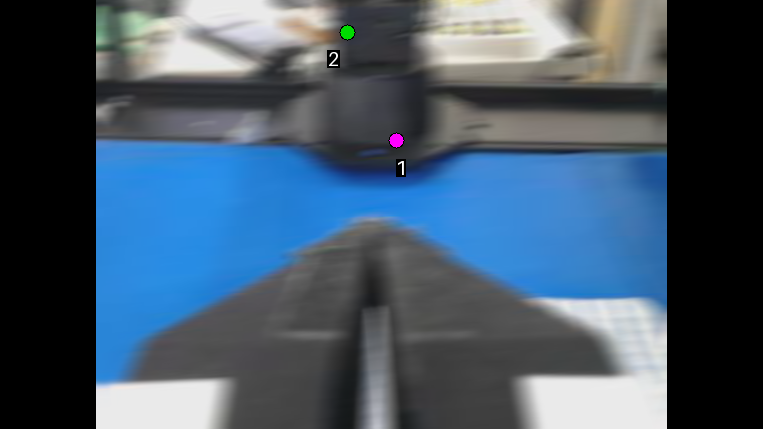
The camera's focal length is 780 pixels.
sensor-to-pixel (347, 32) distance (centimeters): 64
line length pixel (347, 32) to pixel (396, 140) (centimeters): 11
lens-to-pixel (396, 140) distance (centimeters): 70
